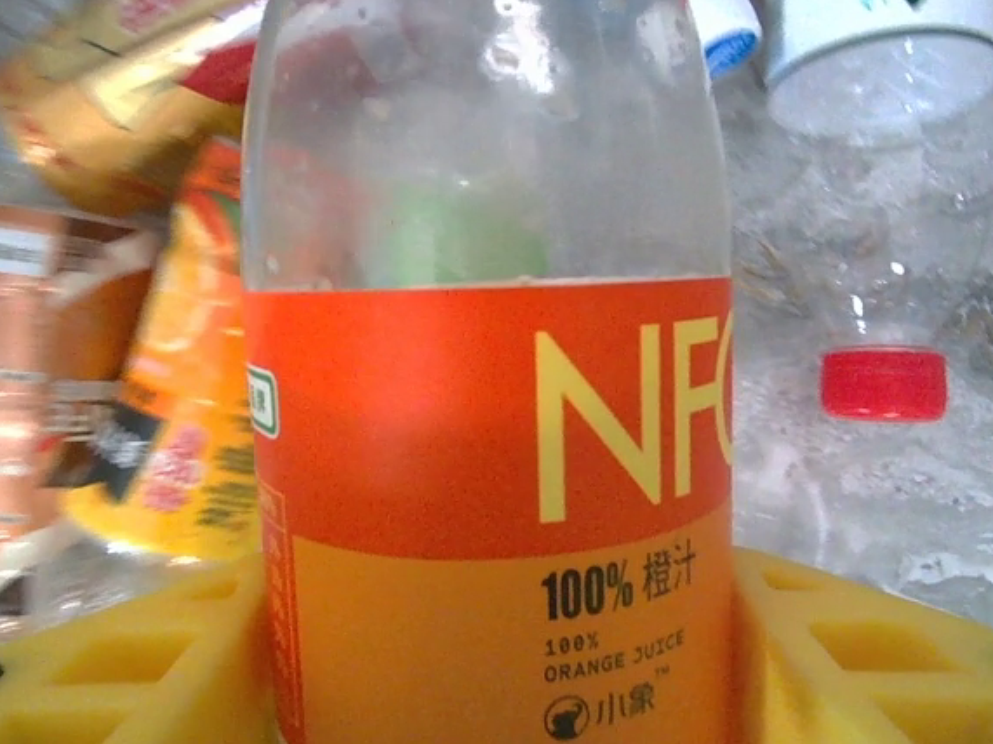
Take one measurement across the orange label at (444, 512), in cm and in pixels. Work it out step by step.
Real size ~ 4.8 cm
Edge pixels: (261, 512), (729, 512)
Size in the image = 729 - 261 = 468 px
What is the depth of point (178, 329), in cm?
20.1
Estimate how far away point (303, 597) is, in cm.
6.3
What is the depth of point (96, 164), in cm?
22.7
